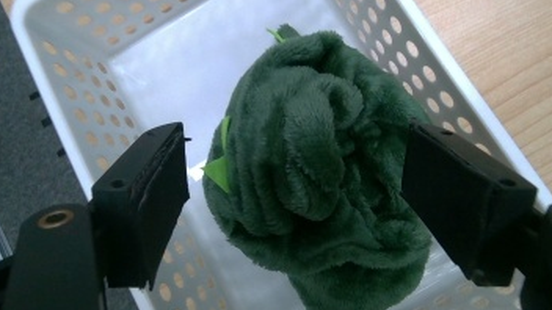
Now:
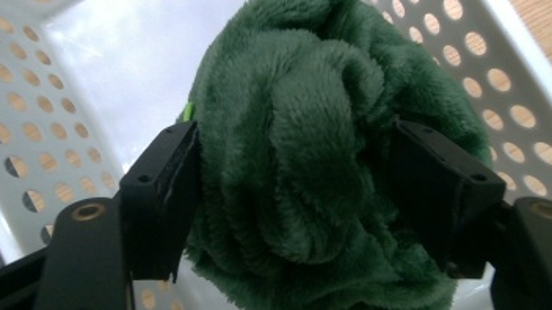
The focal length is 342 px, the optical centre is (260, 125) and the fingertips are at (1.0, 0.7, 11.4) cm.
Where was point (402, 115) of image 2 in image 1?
[380, 125]
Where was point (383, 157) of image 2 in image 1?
[367, 156]
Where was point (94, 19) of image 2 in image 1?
[148, 56]
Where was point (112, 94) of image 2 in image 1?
[159, 114]
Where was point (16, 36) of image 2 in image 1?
[94, 70]
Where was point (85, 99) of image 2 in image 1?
[140, 117]
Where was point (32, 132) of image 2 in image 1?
[109, 139]
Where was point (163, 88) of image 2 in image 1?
[199, 109]
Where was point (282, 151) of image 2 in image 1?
[290, 141]
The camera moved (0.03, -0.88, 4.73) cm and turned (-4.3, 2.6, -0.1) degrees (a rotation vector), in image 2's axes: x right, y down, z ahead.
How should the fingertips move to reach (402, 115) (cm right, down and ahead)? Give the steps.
In image 1: (380, 125)
Lens distortion: small
Without the rotation = (380, 125) rotated by (4.3, -2.6, 0.1) degrees = (363, 100)
Parallax in x = 363 - 402 = -39 px
Pixels from centre = 363 - 260 = 103 px
Depth = (focal length * move right - pixels from centre * move ahead) / parallax = (342 * 0.03 - 103 * 4.73) / (-39) = (10.26 - 487.19) / (-39) = -476.93 / (-39) = 12.2 cm
Right of the camera = (x - centre x) * depth / focal length = (402 - 260) * 12.2 / 342 = 5.1 cm
Down from the camera = (y - centre y) * depth / focal length = (115 - 125) * 12.2 / 342 = -0.4 cm
From the fingertips = (right, down, depth) - fingertips = (5.1, -0.4, 12.2) - (1.0, 0.7, 11.4) = (4.1, -1.1, 0.8) cm
If I closed now, would that point be between the fingertips? maybe
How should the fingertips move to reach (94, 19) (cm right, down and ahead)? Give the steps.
In image 1: (148, 56)
Lens distortion: small
Without the rotation = (148, 56) rotated by (4.3, -2.6, 0.1) degrees = (128, 27)
Parallax in x = 128 - 94 = 34 px
Pixels from centre = 128 - 260 = -132 px
Depth = (focal length * move right - pixels from centre * move ahead) / parallax = (342 * 0.03 - (-132) * 4.73) / 34 = (10.26 - (-624.36)) / 34 = 634.62 / 34 = 18.7 cm
Right of the camera = (x - centre x) * depth / focal length = (94 - 260) * 18.7 / 342 = -9.1 cm
Down from the camera = (y - centre y) * depth / focal length = (19 - 125) * 18.7 / 342 = -5.8 cm
From the fingertips = (right, down, depth) - fingertips = (-9.1, -5.8, 18.7) - (1.0, 0.7, 11.4) = (-10.1, -6.5, 7.3) cm
If I closed now, would that point be between the fingertips? no
